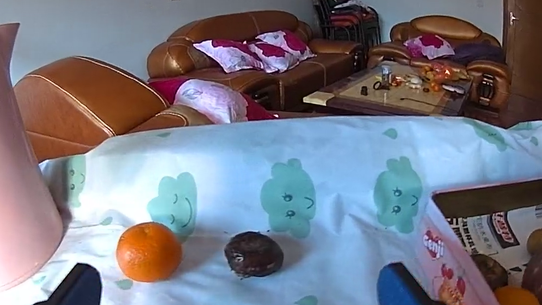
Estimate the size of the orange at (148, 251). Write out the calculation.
True size ≈ 4.2 cm
Edges: (143, 222), (153, 281)
Apparent size = √((153 - 143)² + (281 - 222)²) = 60 px
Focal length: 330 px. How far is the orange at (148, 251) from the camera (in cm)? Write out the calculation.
Depth = focal length × true size / apparent size = 330 × 4.2 / 60 = 23.1 cm
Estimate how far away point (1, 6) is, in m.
1.524
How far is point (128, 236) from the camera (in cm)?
22.3
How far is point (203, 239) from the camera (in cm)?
26.5
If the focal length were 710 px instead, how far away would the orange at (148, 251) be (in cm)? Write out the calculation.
Depth = focal length × true size / apparent size = 710 × 4.2 / 60 = 49.7 cm
